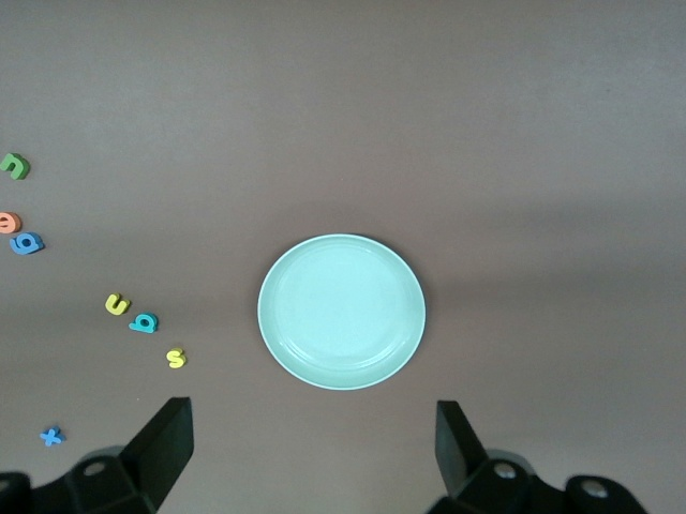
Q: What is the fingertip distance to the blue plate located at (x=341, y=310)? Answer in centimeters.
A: 35.2 cm.
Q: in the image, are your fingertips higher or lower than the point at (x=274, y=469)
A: Higher.
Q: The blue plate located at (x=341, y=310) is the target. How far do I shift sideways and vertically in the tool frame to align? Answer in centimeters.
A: Right: 0.9 cm, then down: 4.4 cm.
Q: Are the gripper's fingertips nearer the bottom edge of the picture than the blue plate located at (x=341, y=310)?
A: Yes.
